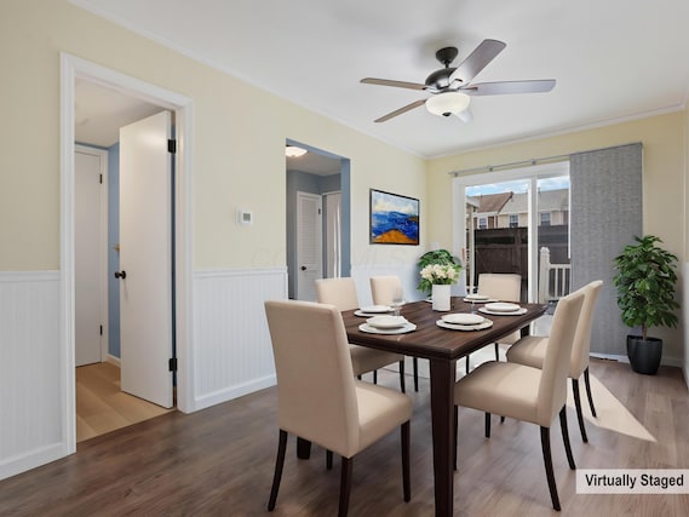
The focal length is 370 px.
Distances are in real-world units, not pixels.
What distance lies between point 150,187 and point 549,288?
459 cm

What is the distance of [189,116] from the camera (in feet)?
8.25

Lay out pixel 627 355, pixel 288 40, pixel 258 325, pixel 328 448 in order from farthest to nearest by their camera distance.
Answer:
pixel 627 355, pixel 258 325, pixel 288 40, pixel 328 448

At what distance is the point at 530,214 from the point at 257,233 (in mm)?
3445

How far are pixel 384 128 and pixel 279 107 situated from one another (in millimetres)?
1440

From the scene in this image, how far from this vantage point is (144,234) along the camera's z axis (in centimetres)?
273

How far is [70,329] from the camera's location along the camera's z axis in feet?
6.37

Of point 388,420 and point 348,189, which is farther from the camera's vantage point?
point 348,189

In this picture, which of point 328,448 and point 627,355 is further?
point 627,355

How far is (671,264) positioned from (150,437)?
4.66 meters

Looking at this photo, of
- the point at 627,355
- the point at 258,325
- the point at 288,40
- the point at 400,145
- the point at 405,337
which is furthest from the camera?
the point at 400,145

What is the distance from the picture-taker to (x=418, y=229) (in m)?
5.21

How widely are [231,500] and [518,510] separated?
4.03 feet

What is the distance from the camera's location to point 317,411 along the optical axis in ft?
4.69

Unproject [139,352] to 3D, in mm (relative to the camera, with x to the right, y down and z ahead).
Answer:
(-1589, 732, 2770)

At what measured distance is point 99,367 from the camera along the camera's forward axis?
353cm

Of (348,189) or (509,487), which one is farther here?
(348,189)

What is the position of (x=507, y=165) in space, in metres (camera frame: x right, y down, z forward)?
(2.04, -1.17, 4.69)

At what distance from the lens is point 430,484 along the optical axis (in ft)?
5.66

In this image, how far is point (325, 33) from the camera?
2.34m

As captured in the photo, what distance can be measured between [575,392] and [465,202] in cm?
348

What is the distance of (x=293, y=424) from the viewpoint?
1.53 metres

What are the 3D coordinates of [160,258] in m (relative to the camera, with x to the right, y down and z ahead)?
(-1.35, 0.00, 2.62)
